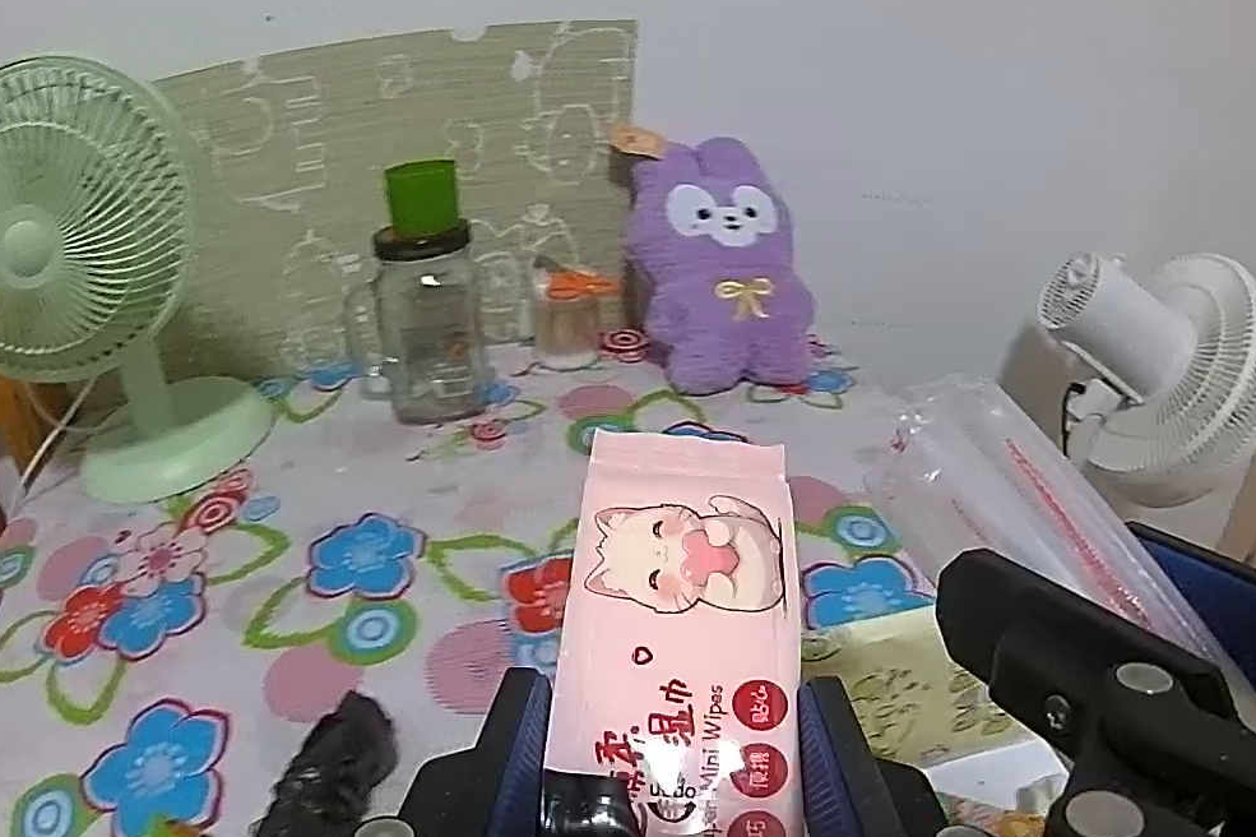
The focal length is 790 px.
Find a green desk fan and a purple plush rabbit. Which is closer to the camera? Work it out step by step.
Green desk fan: at (45, 194), depth ~ 32.2 cm
Purple plush rabbit: at (710, 229), depth ~ 59.1 cm
Comparison: 32.2 < 59.1
Closer: green desk fan
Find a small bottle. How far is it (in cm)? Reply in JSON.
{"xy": [420, 314], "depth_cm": 52.3}
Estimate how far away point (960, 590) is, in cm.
11.3
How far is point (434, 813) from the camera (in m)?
0.083
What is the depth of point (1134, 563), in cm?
10.9
